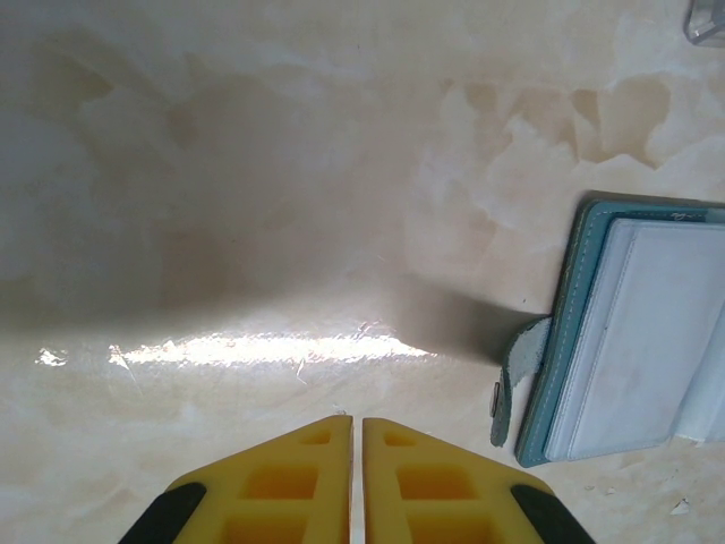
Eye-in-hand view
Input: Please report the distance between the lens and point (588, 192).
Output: 144 millimetres
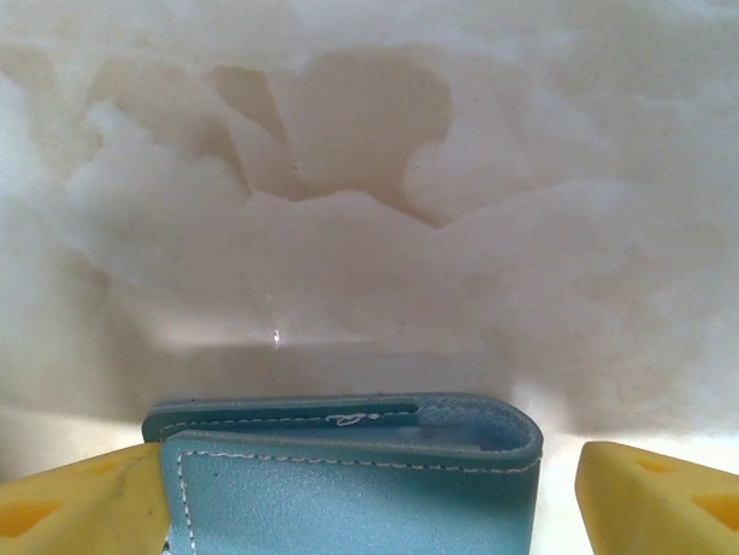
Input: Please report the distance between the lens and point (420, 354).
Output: 95 millimetres
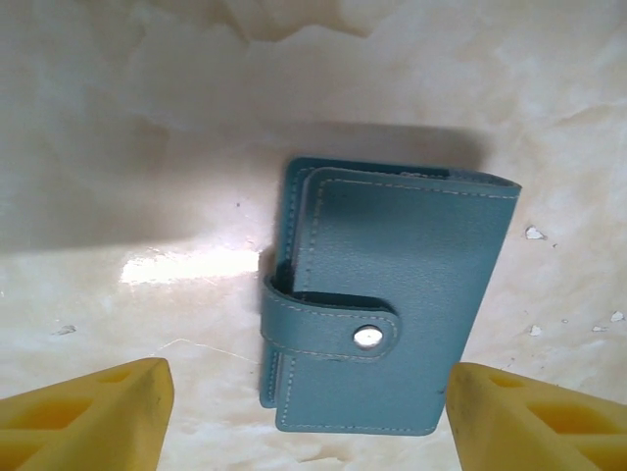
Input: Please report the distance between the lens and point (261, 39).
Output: 106 millimetres
